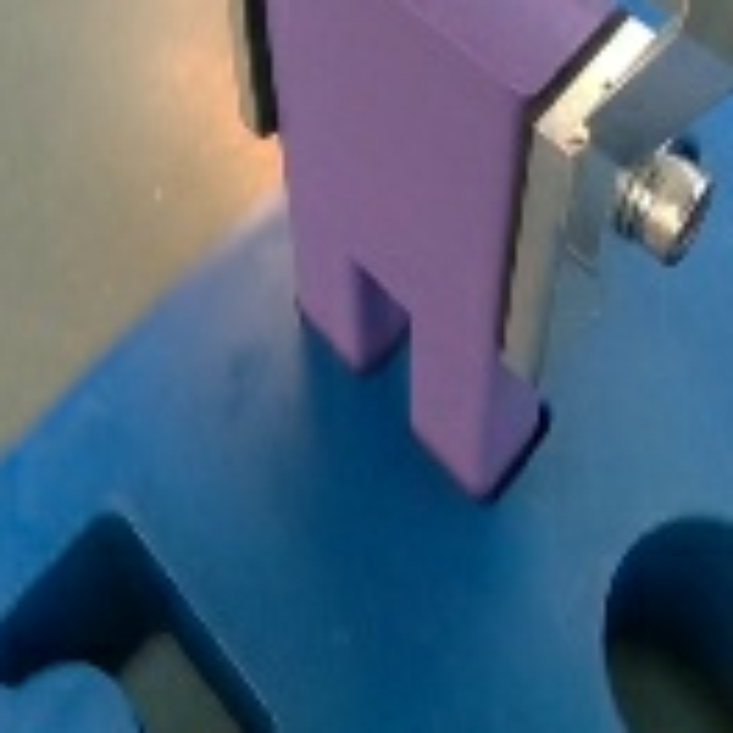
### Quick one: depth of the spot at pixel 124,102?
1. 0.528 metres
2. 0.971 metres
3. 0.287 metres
3

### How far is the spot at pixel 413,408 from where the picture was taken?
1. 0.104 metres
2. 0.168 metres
2

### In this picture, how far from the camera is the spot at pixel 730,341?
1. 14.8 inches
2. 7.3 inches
2

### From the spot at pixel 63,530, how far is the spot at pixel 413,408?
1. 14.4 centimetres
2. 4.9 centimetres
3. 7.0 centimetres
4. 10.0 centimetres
3

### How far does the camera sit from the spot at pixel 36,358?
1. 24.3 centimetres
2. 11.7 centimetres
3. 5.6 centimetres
1

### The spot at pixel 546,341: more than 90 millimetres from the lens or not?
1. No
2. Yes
2

